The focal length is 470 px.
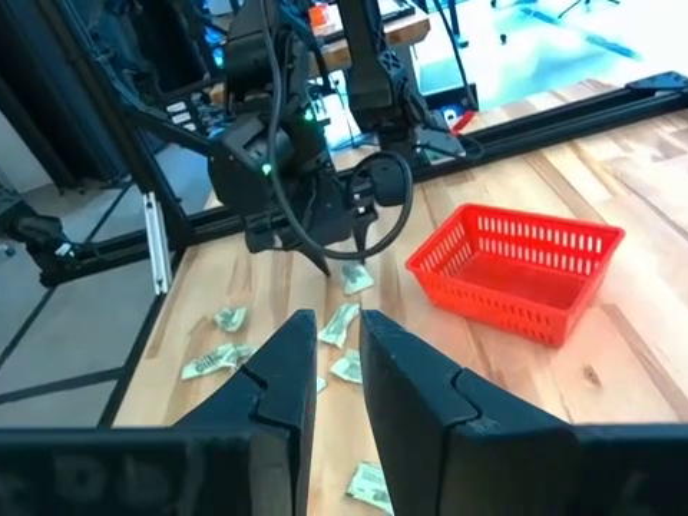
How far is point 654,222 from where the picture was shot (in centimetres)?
48.5

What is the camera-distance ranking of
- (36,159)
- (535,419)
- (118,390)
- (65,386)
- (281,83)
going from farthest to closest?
(36,159)
(65,386)
(118,390)
(281,83)
(535,419)

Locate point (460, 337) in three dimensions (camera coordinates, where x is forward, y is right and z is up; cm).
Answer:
(43.7, 10.5, -7.2)

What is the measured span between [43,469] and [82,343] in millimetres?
2419

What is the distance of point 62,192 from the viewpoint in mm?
3960

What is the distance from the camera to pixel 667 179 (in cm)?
53.3

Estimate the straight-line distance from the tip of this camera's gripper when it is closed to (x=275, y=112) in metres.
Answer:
0.322

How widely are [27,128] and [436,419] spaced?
439.2 cm

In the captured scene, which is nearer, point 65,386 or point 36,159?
point 65,386

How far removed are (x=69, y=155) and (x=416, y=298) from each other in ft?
13.235

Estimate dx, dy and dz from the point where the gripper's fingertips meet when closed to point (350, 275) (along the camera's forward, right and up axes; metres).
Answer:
(0.443, 0.006, -0.003)

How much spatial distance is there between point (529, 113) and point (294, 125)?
0.455m

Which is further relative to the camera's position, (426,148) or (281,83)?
(426,148)

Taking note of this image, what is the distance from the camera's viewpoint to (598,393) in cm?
36.0

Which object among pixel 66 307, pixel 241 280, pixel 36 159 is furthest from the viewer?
pixel 36 159

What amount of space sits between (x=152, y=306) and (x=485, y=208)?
444mm

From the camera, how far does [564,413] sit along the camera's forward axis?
0.355 metres

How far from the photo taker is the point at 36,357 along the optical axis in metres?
2.110

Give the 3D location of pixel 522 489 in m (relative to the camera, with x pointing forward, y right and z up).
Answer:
(0.048, 0.018, -0.023)

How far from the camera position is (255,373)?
0.073 meters

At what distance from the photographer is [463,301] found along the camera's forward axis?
0.432 metres

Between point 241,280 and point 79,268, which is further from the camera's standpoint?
point 79,268

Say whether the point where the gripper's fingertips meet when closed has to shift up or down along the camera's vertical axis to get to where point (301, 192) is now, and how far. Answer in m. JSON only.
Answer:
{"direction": "up", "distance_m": 0.083}

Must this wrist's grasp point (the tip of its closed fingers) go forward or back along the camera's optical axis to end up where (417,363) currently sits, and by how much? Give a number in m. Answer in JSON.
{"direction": "back", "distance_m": 0.030}

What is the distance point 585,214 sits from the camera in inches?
20.72

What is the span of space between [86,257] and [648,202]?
2.621ft

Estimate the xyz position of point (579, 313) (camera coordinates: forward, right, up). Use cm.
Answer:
(39.2, 18.8, -4.4)
